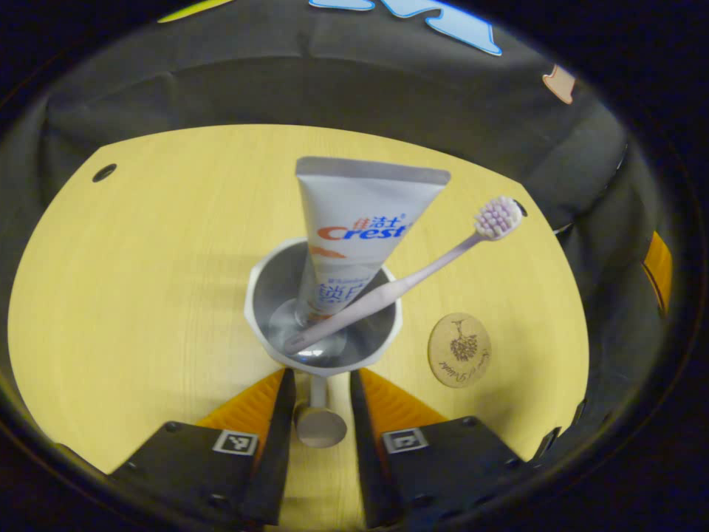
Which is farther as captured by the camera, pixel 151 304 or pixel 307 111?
pixel 307 111

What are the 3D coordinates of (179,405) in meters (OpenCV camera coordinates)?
(-0.154, 0.146, 0.134)

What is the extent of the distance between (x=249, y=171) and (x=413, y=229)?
256mm

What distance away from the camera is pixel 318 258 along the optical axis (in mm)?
92

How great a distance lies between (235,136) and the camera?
34.5cm

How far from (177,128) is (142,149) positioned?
0.382 feet

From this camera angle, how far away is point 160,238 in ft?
0.686

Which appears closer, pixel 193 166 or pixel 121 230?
pixel 121 230

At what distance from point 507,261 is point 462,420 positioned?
374 millimetres

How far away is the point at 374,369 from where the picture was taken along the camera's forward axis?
0.211 m

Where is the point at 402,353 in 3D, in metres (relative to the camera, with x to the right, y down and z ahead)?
(0.052, 0.102, 0.227)

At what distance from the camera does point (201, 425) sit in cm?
5.5

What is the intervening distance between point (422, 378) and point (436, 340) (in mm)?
50

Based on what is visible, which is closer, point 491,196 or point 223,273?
point 223,273

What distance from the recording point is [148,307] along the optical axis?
6.66 inches

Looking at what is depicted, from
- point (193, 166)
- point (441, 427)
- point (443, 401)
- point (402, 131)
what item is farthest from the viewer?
point (402, 131)

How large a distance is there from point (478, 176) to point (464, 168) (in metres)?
0.047

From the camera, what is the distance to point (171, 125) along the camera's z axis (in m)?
0.331

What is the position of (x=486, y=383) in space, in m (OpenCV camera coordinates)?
(0.177, 0.165, 0.233)

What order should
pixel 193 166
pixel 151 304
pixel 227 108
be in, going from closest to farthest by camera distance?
pixel 151 304 < pixel 193 166 < pixel 227 108

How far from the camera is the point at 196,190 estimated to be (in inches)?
10.11

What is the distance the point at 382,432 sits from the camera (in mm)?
72

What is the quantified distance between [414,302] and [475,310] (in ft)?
0.318
